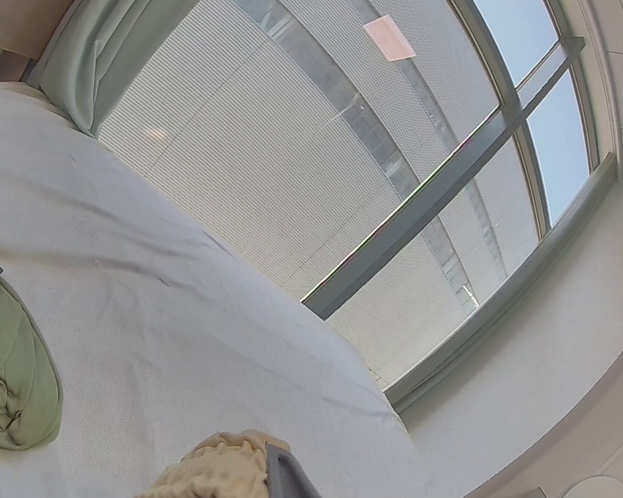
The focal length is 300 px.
Could you check which is nearer to the camera, point (236, 421) or point (465, 162)?
point (236, 421)
Could you check which is nearer to the camera, point (492, 325) or point (335, 271)?
point (335, 271)
Could you check which is nearer to the camera, point (394, 171) or point (332, 54)?
point (332, 54)
Tell me how far into the scene point (371, 38) sits, measured from the camera. [feet]
4.0
Distance of point (236, 421) relative to point (332, 54), in feet?
4.4
If I drew a straight line from point (465, 162) to point (394, 171), how long would it be, in feet?
1.3
